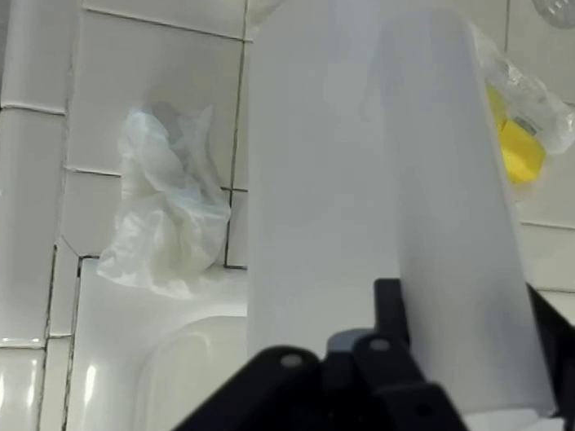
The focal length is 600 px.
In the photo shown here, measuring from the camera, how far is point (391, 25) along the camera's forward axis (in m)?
0.190

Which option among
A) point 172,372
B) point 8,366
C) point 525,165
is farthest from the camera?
point 525,165

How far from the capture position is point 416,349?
0.134 m

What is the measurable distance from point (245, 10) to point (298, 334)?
34.5 centimetres

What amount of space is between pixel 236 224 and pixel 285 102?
9.82 inches

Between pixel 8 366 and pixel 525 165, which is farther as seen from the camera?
pixel 525 165

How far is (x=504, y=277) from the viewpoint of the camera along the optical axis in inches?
5.54

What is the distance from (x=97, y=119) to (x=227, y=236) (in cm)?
11.8

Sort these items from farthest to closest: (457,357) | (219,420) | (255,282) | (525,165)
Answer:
(525,165)
(255,282)
(457,357)
(219,420)

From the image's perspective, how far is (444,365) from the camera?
129 mm

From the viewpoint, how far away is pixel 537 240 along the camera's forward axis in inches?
19.47

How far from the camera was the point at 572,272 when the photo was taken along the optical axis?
1.642ft

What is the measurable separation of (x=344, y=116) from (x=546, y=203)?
377 mm

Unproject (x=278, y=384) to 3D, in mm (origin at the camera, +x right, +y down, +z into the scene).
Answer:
(-2, 31, 110)

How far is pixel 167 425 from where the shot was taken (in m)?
0.434

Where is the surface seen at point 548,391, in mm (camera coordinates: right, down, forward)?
(59, 40, 128)

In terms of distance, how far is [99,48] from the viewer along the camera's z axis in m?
0.428

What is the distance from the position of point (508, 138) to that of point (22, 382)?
393 mm

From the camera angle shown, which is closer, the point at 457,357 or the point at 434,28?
the point at 457,357

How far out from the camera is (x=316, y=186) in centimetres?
17.7

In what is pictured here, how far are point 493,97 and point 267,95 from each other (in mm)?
321

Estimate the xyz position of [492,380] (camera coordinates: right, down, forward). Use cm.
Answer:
(4.5, 3.6, 12.5)

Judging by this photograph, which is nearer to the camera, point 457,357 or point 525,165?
point 457,357
